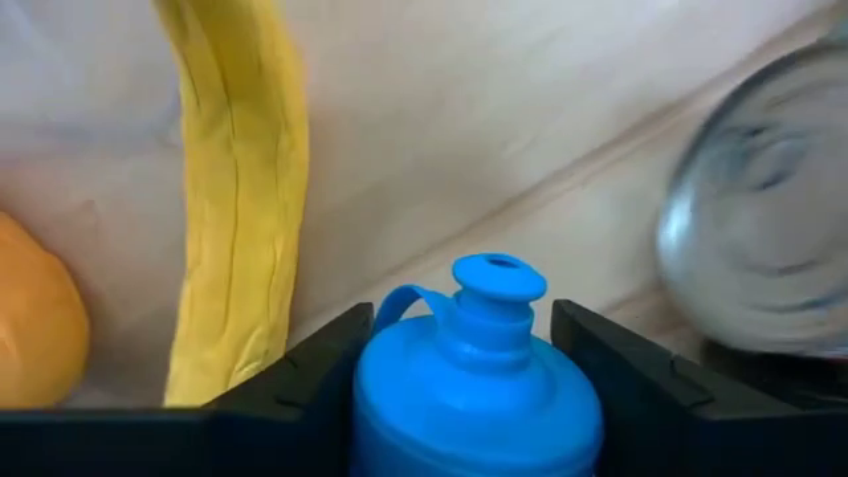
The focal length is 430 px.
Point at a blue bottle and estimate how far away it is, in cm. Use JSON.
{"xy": [478, 406], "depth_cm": 6.8}
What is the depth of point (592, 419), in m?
0.073
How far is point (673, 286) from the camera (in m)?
0.161
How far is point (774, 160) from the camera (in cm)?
12.5
